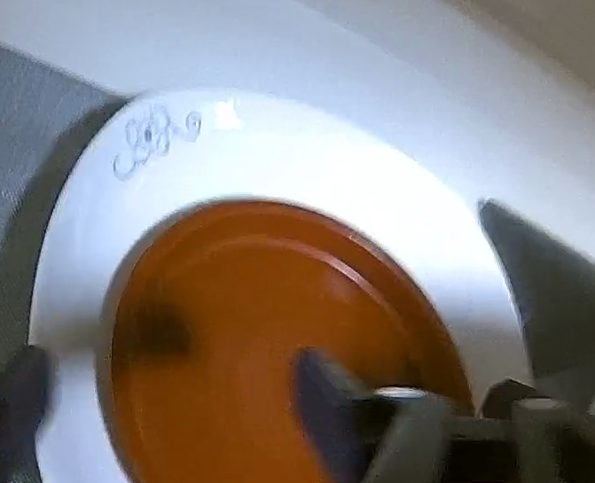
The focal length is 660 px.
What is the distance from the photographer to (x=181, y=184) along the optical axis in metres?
0.213

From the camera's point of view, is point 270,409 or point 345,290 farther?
point 345,290

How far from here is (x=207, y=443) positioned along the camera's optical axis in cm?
20.0

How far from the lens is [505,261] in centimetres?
34.7

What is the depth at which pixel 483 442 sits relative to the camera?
9.5 cm

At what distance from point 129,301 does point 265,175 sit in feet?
0.229

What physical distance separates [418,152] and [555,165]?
0.474ft

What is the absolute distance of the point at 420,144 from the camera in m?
0.358

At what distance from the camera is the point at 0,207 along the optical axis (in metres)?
0.202

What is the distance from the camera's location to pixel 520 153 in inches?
16.41

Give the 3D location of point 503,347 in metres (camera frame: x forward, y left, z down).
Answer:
(0.261, -0.086, 0.044)

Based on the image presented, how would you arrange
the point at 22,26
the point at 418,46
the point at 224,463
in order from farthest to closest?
the point at 418,46
the point at 22,26
the point at 224,463

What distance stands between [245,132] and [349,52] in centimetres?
16.0

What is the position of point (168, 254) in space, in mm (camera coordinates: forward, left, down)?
(213, 42, 4)

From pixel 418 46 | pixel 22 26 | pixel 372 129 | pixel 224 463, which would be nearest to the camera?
pixel 224 463

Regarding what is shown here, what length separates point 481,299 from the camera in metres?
0.266

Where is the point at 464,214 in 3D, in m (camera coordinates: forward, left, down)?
(0.269, -0.070, -0.010)

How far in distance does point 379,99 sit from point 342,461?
0.273 metres

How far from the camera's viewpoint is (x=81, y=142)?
23.1 centimetres

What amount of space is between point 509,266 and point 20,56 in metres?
0.265

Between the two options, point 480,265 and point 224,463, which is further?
point 480,265

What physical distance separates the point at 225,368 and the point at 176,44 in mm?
157

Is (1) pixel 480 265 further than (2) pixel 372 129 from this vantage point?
No
